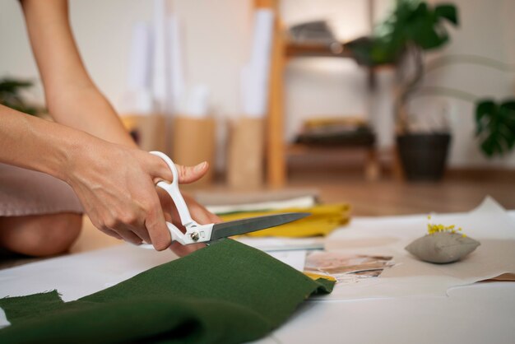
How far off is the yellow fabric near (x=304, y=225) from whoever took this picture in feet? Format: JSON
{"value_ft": 4.8}
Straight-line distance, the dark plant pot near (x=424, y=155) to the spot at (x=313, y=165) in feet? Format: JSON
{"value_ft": 2.7}
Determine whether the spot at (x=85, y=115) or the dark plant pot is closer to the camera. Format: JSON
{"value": "spot at (x=85, y=115)"}
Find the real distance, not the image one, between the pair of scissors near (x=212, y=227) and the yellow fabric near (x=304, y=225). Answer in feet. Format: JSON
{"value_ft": 1.6}
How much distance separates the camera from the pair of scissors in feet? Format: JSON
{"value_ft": 3.3}
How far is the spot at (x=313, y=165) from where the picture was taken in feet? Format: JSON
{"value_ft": 12.3}
